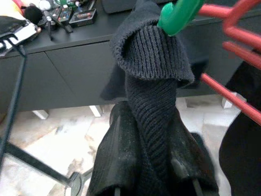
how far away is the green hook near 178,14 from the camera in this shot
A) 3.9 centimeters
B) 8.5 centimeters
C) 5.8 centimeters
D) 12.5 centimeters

C

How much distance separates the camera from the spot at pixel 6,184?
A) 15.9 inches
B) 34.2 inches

B

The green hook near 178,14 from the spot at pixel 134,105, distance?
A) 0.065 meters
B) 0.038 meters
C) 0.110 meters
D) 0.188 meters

B

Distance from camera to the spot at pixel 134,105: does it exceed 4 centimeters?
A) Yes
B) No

A

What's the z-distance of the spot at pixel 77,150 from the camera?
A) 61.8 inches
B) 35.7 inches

B

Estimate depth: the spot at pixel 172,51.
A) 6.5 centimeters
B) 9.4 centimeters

A

